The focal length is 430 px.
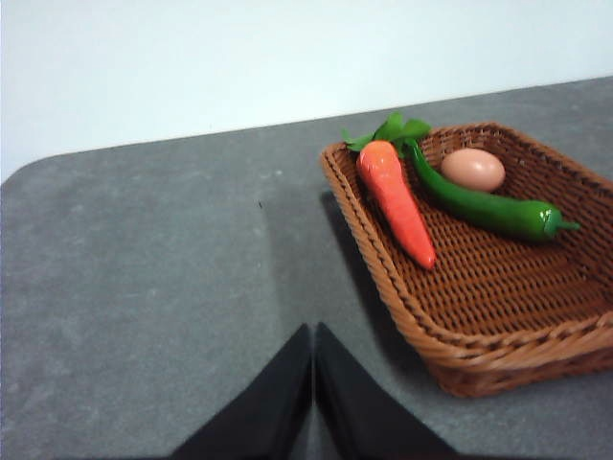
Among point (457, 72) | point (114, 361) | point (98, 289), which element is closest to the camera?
point (114, 361)

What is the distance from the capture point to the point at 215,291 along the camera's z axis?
0.36 m

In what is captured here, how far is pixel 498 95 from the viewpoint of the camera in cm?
76.8

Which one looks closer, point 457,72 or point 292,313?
point 292,313

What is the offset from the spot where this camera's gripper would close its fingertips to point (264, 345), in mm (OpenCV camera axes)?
(-35, 50, 179)

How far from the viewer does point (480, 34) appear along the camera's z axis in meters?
0.73

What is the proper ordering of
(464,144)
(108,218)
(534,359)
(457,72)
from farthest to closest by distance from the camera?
(457,72) > (108,218) > (464,144) > (534,359)

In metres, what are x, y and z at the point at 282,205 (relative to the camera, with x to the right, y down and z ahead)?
(-0.035, -0.028, 0.483)

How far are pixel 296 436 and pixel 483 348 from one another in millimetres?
132

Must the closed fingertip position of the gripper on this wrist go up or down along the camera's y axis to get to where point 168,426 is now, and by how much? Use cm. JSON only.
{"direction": "down", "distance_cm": 8.5}

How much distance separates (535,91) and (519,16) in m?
0.13

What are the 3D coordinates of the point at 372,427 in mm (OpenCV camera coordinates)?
(10, 33, 72)

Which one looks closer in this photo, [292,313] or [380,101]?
[292,313]

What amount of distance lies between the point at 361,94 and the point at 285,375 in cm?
71.6

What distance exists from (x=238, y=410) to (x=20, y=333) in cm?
34.1

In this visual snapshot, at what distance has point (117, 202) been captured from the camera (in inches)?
20.83

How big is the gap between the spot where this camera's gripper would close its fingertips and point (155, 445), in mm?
177

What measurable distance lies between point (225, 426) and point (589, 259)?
32.6 cm

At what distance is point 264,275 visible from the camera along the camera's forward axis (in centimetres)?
37.3

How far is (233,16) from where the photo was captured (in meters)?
0.66

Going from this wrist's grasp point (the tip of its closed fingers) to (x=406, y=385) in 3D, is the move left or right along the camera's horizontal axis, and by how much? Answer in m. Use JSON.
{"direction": "right", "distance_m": 0.055}

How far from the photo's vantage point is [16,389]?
290 mm

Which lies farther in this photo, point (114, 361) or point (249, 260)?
point (249, 260)

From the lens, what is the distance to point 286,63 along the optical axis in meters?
0.70

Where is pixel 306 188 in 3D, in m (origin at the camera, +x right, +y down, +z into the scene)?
(-0.008, -0.050, 0.514)

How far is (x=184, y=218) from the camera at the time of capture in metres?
0.48

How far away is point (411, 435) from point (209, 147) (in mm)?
652
